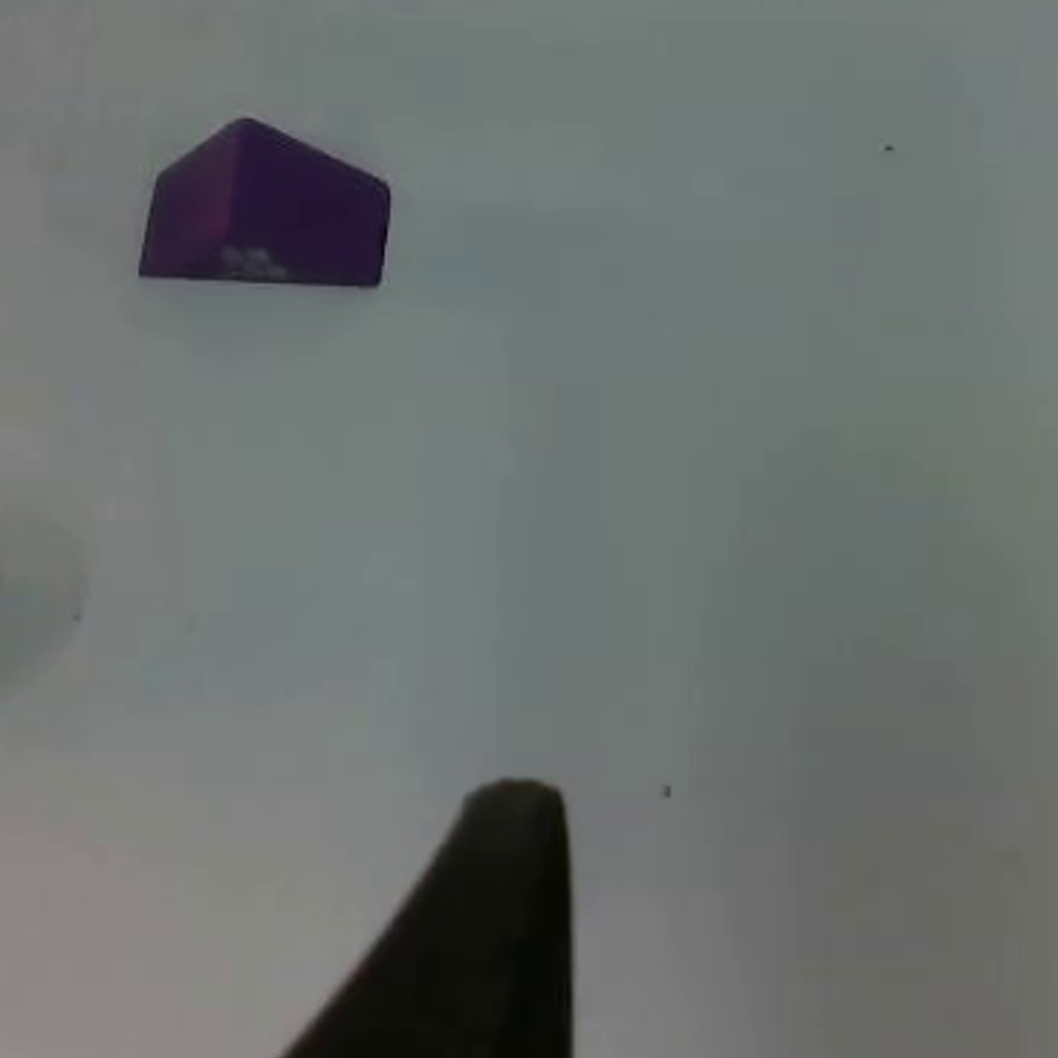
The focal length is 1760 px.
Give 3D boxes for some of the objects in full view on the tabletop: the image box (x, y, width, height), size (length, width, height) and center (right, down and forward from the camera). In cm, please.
- purple block: [139, 119, 251, 167], [5.7, 2.8, 3.3], [-6.5, -7.5, 42.1] cm

